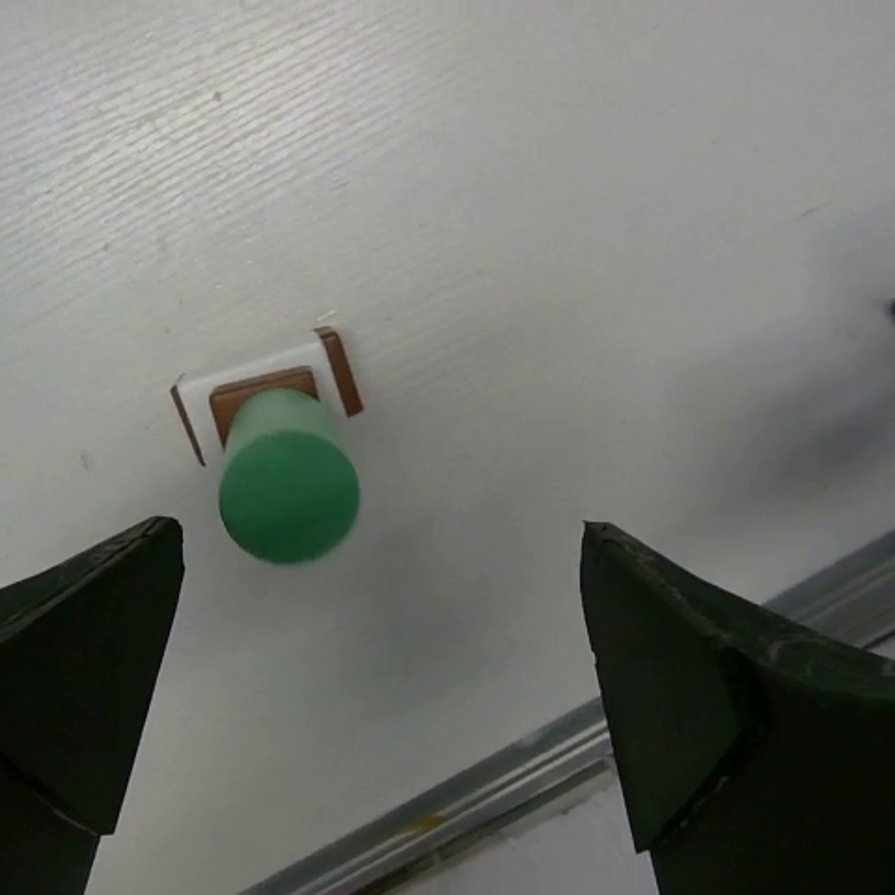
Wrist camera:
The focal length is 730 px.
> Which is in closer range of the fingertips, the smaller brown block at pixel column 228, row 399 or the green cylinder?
The green cylinder
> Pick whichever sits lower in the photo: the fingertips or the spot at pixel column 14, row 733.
The spot at pixel column 14, row 733
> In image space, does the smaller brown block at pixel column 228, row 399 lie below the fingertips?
No
